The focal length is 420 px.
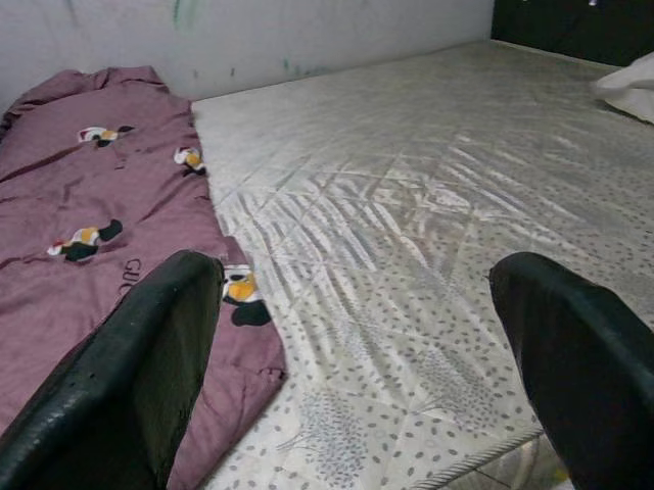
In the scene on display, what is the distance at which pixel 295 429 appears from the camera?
437mm

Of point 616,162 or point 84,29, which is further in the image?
point 84,29

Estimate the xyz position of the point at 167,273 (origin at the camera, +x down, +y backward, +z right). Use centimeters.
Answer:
(0.6, -8.1, -3.1)

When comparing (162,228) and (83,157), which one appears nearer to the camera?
(162,228)

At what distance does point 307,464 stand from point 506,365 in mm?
243

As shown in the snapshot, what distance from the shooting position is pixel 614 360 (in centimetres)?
6.4

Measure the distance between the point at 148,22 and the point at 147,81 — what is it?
16.9cm

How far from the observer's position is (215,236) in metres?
0.679

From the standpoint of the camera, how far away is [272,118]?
45.77 inches

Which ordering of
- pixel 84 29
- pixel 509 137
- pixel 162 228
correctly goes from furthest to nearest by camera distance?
pixel 84 29 → pixel 509 137 → pixel 162 228

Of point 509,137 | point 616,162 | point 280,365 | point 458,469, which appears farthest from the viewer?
point 509,137

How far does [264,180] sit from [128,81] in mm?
640

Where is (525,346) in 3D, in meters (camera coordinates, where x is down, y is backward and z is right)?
(0.023, -0.091, 0.043)

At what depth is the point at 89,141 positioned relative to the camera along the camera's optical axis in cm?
103.4

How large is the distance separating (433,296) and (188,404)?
1.692 ft

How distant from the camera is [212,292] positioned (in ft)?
0.307

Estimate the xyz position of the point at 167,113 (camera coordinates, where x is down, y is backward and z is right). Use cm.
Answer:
(-34.4, -113.0, -43.3)

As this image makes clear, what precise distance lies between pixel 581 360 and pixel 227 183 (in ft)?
2.824

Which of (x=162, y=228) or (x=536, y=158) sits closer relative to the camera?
(x=162, y=228)

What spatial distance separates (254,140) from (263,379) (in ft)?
2.362

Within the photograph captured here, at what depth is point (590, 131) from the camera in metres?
0.926

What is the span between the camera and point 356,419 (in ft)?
1.445

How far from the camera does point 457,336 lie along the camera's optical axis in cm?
51.1
